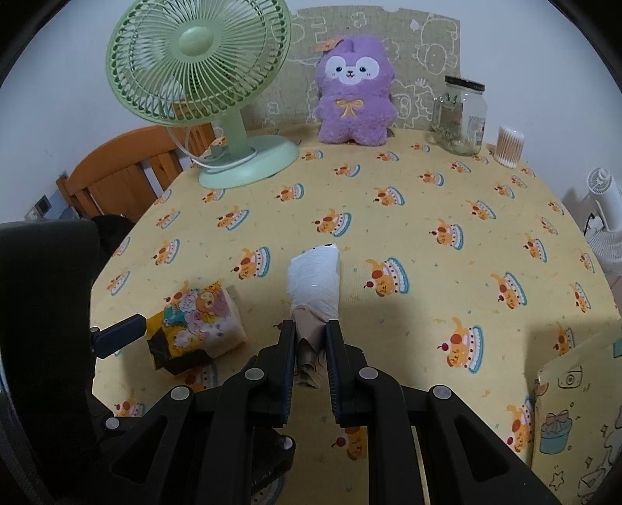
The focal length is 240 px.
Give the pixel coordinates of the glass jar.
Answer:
(460,116)

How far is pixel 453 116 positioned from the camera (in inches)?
11.12

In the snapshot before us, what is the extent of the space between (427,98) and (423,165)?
21.2 centimetres

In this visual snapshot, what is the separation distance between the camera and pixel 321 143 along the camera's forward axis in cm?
39.1

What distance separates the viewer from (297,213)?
0.837 feet

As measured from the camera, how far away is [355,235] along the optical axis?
22.2 centimetres

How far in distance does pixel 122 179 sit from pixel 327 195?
0.76 metres

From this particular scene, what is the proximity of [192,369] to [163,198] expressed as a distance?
0.31 metres

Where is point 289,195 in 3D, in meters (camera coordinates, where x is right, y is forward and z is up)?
(-0.023, 0.282, 0.087)

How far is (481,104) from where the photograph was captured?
24.6 centimetres

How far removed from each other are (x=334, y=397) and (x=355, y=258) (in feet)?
0.48

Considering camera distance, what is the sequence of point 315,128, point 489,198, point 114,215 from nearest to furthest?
1. point 489,198
2. point 315,128
3. point 114,215

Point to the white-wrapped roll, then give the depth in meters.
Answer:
(315,280), 0.148 meters

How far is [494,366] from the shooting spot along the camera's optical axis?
121mm

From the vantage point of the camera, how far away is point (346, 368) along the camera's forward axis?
82 millimetres

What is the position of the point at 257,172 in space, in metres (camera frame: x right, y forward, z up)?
(-0.075, 0.323, 0.138)

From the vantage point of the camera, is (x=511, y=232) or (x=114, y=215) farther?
(x=114, y=215)

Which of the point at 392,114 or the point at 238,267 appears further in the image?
the point at 392,114

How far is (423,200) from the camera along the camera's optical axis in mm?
246
